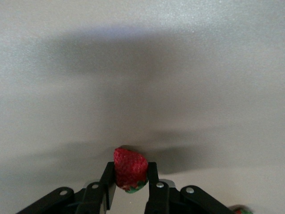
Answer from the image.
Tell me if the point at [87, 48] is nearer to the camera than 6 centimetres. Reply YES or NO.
NO
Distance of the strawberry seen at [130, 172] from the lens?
14.0 centimetres
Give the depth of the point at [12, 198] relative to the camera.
19.3 centimetres
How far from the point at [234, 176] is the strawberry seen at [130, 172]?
10.1 centimetres
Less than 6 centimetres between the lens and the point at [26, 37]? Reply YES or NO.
NO
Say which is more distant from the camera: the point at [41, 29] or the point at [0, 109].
The point at [0, 109]
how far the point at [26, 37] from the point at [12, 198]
17.9 centimetres
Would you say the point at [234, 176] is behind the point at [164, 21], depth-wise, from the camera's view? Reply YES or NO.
YES
